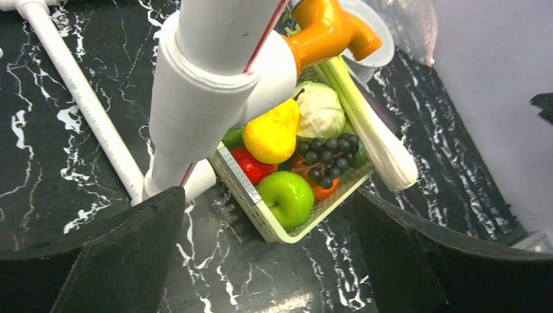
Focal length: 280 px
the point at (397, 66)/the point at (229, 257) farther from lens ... The point at (397, 66)
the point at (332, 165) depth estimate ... 15.6 inches
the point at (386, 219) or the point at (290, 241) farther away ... The point at (290, 241)
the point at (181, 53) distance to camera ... 3.3 inches
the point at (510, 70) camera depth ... 26.3 inches
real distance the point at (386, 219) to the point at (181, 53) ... 3.6 inches
